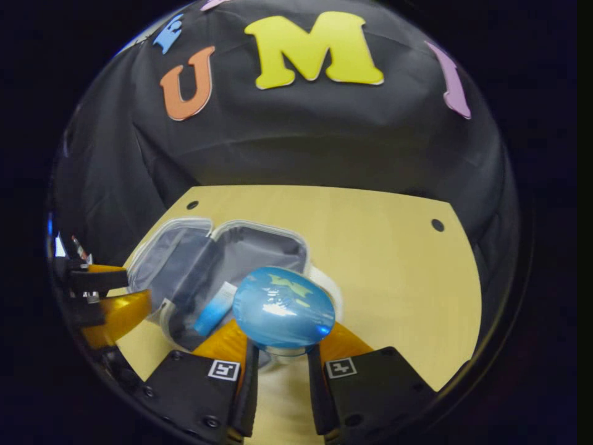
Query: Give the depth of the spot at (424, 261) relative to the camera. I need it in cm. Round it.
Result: 39 centimetres
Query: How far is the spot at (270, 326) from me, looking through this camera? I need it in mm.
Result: 74 millimetres
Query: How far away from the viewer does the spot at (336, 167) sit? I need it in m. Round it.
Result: 0.65 metres
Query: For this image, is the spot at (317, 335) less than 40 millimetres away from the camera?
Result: nope
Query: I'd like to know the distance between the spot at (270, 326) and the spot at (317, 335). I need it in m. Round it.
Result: 0.02 metres
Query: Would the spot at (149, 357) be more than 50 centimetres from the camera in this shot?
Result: nope
